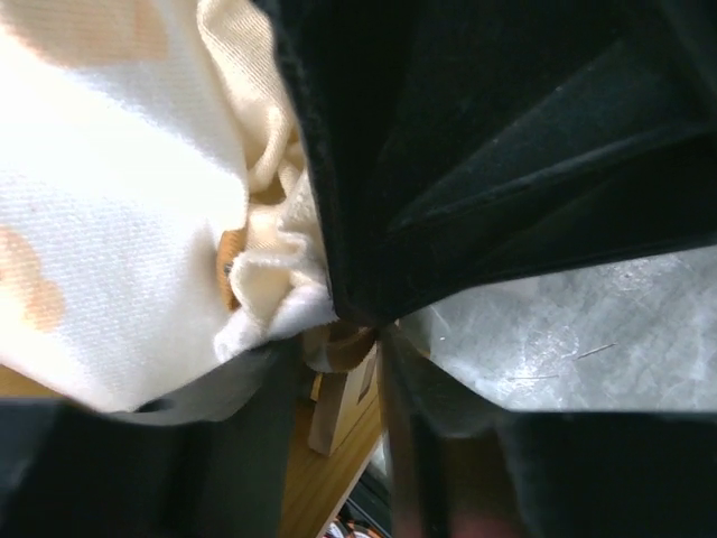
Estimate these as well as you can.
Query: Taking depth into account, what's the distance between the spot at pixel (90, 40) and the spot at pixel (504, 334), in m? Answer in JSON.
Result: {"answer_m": 0.201}
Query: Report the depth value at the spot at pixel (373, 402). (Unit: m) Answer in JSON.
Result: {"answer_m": 0.191}
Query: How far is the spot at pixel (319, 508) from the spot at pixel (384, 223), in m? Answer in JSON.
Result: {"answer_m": 0.109}
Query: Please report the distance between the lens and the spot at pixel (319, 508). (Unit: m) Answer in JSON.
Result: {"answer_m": 0.140}
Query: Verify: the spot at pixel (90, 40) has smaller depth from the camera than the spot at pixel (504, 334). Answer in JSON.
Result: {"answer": true}
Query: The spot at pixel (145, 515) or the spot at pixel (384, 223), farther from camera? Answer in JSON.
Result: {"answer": "spot at pixel (384, 223)"}
